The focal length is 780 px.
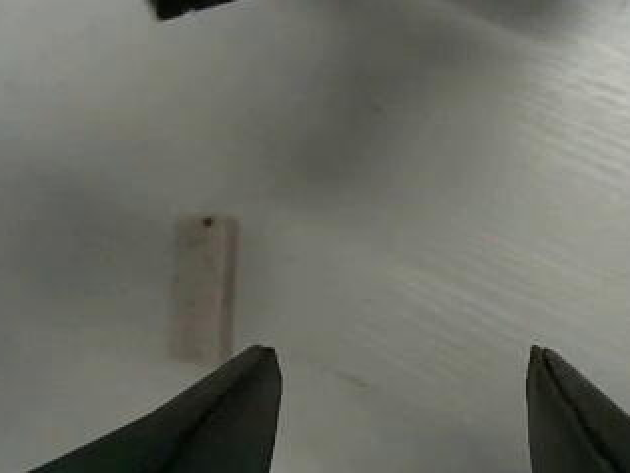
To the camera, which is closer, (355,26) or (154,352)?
(355,26)

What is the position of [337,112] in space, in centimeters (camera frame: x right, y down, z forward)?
(0.9, -4.4, 28.2)

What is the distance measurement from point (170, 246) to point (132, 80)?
2.50 inches

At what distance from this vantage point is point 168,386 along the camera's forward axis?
1.002ft

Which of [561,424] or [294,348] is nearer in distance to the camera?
[561,424]

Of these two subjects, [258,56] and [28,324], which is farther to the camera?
[28,324]

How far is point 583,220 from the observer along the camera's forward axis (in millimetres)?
254

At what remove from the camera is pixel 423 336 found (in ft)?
0.894

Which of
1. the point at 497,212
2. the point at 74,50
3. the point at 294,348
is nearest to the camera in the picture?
the point at 497,212

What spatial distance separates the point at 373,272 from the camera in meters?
0.278

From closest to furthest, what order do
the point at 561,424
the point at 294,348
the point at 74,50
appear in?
the point at 561,424 < the point at 294,348 < the point at 74,50

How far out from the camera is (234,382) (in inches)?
4.88

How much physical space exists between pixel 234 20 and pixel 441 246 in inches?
4.39

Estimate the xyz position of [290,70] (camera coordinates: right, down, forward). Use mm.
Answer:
(-8, -59, 288)

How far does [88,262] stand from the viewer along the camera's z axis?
316 mm

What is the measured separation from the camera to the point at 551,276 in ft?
0.845

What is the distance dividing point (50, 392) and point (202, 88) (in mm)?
133

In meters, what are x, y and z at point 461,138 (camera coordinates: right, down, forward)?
(0.051, -0.034, 0.268)

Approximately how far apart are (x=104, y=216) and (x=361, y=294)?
0.105 m

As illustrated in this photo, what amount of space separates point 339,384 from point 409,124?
96mm

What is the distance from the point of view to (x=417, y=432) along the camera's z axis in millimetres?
274

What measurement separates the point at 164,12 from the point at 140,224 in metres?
0.190

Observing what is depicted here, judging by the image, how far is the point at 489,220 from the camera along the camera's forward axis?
10.41 inches
